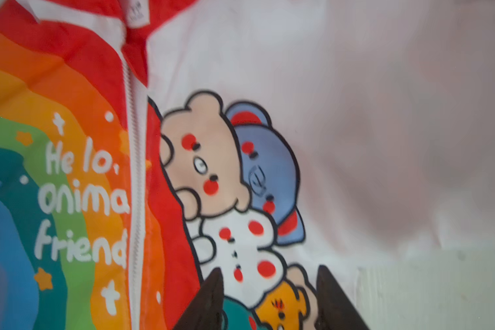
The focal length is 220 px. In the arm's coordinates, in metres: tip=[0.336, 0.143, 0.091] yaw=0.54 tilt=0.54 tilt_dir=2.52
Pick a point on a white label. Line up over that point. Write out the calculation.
White label: pixel (134, 0)
Spot straight below the gripper: (296, 228)
Gap right in the image: about -0.137 m
Gap up in the image: about 0.173 m
Image right, in the arm's axes = (cos(yaw), sin(yaw)) = (cos(0.54), sin(0.54)) = (0.858, 0.514)
Image up, in the arm's axes = (-sin(yaw), cos(yaw)) = (-0.514, 0.858)
Move = gap right * image right + gap up * image up = -0.137 * (0.858, 0.514) + 0.173 * (-0.514, 0.858) = (-0.206, 0.078) m
Goal = tip + move = (0.336, 0.143) + (-0.206, 0.078) = (0.130, 0.221) m
Distance to move = sqrt((-0.206)^2 + 0.078^2) = 0.220 m
Lined up already (within 0.02 m)? 0.220 >= 0.02, so no
